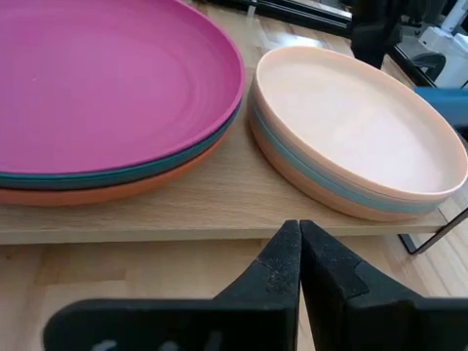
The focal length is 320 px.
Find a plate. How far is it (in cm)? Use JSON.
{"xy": [355, 120], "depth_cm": 28.4}
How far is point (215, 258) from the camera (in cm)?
21.7
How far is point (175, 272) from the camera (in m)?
0.201
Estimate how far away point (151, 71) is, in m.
0.227
